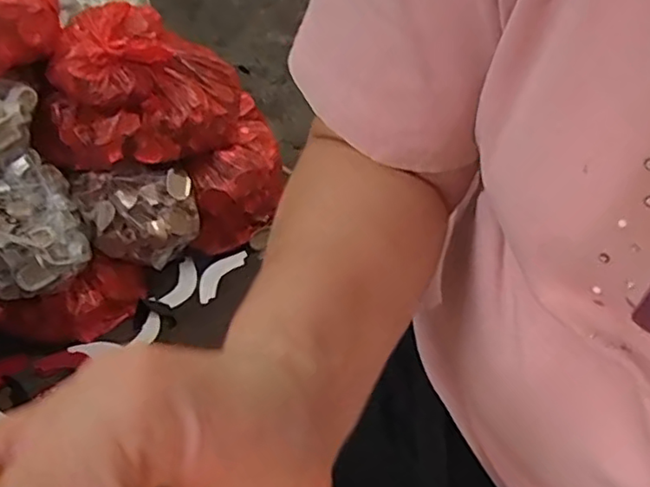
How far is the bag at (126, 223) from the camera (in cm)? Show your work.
Endpoints: (80, 212), (199, 212)
Real size ≈ 20.6 cm
Apparent size = 199 − 80 = 119 px
Focal length ≈ 610 px
Distance from the camera = focal length × real size / apparent size = 610 × 20.6 / 119 = 105.6 cm
